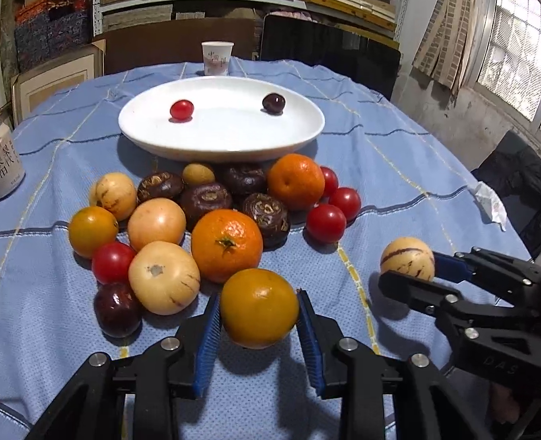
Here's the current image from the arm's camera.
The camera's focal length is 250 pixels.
How far is the surface at <411, 203> from me, looking through this camera? Roughly is fine.
=> 25 centimetres.
In the actual world, the surface at <189, 424> is how far from the surface at <187, 211>? Roughly is fine.
=> 14 centimetres.
Estimate the distance between the camera and the surface at <113, 294>. Roughly is fine.
=> 11 centimetres.
What's the depth of the surface at <187, 211> in this frame? Roughly is fine.
=> 17 centimetres.
Who is nearer to the camera, the surface at <195, 380> or the surface at <189, 424>?
=> The surface at <195, 380>.
Camera-wise, the surface at <347, 291> or the surface at <160, 43>, which is closer?
=> The surface at <347, 291>.
